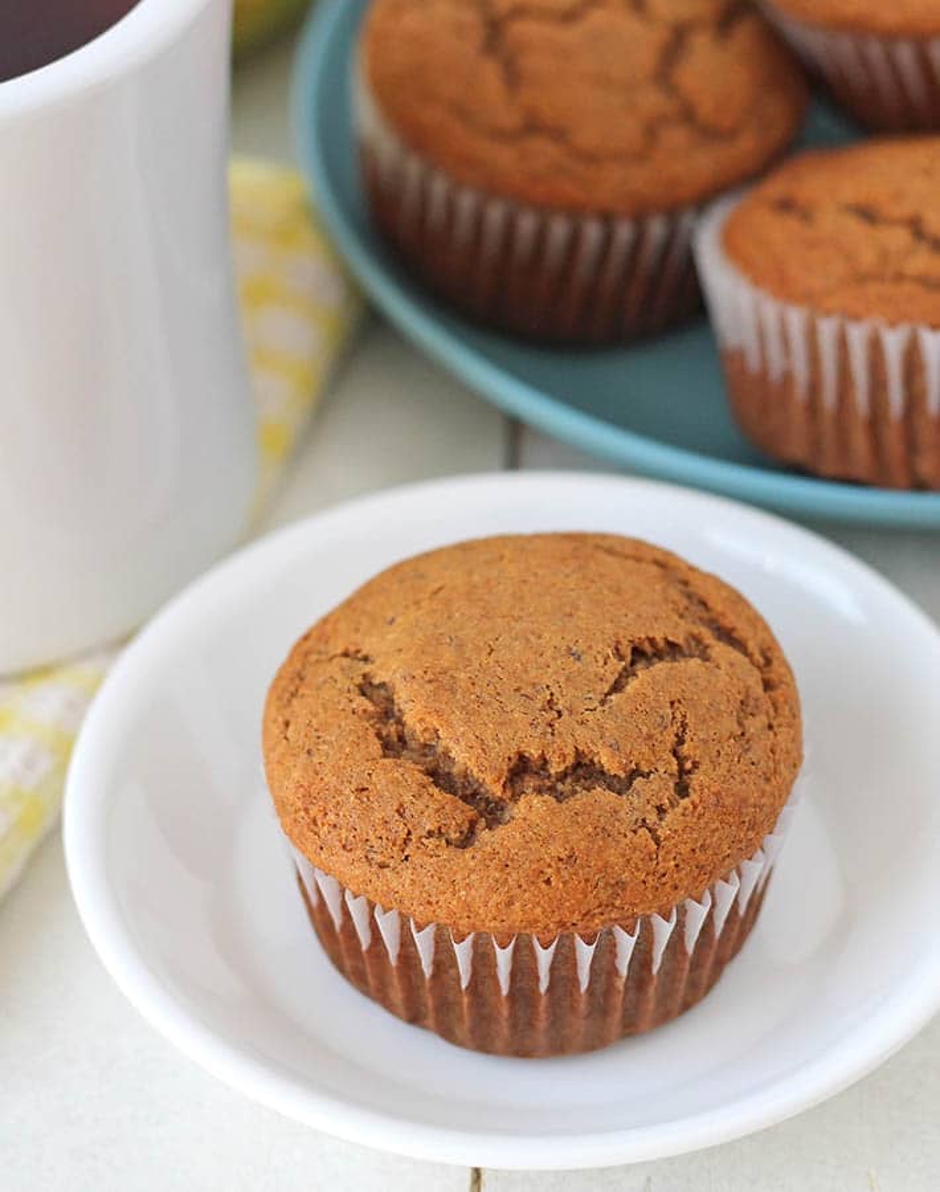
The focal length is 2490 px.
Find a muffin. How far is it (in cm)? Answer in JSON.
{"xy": [534, 784], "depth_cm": 32.2}
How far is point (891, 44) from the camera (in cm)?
42.6
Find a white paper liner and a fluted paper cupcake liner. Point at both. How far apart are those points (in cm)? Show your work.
White paper liner: pixel (515, 948), depth ~ 32.2 cm
Fluted paper cupcake liner: pixel (538, 970), depth ~ 32.4 cm
Offset across the image ~ 0.4 cm
Depth offset = 32.4 - 32.2 = 0.2 cm
Distance = sqrt(offset across the image**2 + depth offset**2) = sqrt(0.4**2 + 0.2**2) = 0.4 cm
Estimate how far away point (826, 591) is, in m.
0.377
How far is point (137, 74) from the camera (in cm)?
33.8
